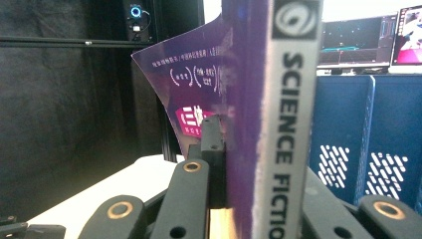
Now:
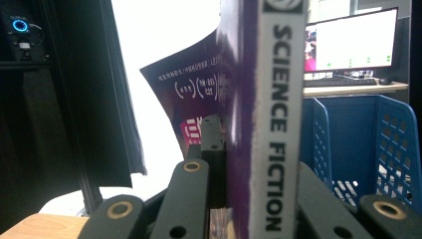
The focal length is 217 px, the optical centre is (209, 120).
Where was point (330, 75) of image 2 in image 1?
out of view
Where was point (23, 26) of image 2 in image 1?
[137, 12]
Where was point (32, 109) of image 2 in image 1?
[135, 81]
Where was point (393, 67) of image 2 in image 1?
out of view
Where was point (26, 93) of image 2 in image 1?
[133, 67]
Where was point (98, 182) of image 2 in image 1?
[176, 150]
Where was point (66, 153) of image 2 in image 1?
[155, 121]
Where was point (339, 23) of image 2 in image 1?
out of view
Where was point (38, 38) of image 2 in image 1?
[146, 22]
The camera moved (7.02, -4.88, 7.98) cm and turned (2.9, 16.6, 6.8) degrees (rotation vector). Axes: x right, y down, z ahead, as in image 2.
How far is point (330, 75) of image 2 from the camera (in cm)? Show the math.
Same point in image 1: out of view, so can't triangulate
Depth by eye: about 161.8 cm
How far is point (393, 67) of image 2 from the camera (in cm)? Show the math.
Same point in image 1: out of view, so can't triangulate
Depth by eye: about 134.6 cm
